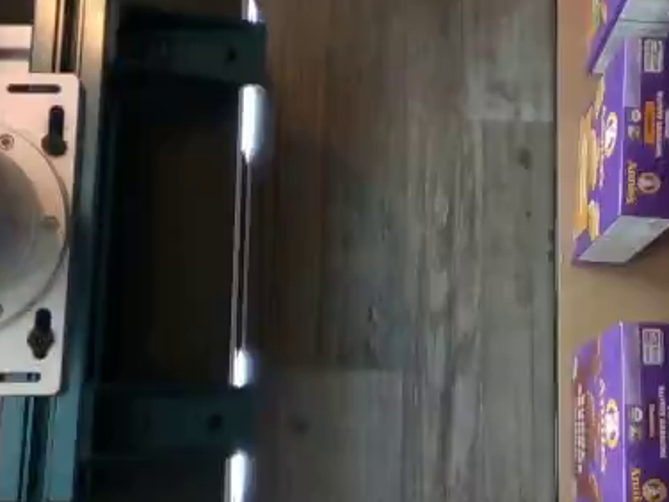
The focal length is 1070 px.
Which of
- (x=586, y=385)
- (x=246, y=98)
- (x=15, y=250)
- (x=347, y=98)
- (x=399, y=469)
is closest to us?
(x=15, y=250)

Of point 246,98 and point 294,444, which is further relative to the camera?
point 294,444

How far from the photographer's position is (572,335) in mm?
937

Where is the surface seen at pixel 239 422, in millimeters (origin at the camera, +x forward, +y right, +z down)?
(658, -57, 104)

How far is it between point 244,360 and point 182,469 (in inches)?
3.69

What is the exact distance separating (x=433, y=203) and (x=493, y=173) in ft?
0.221

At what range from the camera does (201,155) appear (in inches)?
28.13

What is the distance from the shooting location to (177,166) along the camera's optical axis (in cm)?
71.2

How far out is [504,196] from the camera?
1.040 metres

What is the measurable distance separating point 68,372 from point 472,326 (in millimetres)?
482

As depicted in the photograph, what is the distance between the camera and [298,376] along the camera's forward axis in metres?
1.014

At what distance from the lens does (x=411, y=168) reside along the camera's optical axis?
1.051 m

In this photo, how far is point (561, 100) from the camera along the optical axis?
992mm

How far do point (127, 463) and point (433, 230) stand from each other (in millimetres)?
451

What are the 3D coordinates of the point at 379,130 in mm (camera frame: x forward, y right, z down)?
(1061, 45, -119)

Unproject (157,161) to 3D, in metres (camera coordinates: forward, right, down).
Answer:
(0.712, -0.115, -0.059)

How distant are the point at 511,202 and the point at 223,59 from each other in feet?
1.392

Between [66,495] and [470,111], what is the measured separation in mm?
595

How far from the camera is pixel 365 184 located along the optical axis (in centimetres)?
105.0

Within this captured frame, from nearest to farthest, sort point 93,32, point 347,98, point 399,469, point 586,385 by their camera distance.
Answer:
point 93,32
point 586,385
point 399,469
point 347,98

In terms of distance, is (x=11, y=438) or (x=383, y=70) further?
(x=383, y=70)

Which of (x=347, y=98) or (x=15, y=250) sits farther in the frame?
(x=347, y=98)

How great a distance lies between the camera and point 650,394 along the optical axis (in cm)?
72.6
